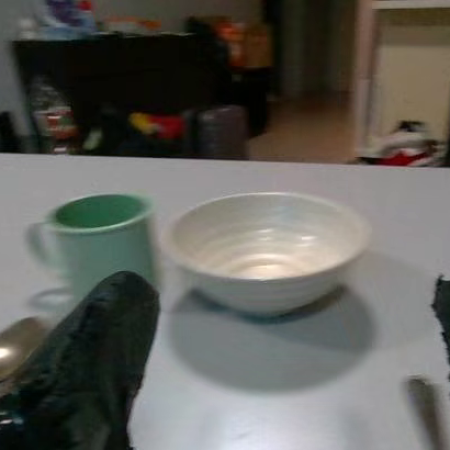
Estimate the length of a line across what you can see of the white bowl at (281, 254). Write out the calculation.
Physical span ≈ 13.2 cm
Opposite edges: (169, 254), (360, 254)
Span in pixels = 360 - 169 = 191 px
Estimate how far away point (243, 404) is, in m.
0.27
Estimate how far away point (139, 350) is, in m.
0.09
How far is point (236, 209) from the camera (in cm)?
40.7
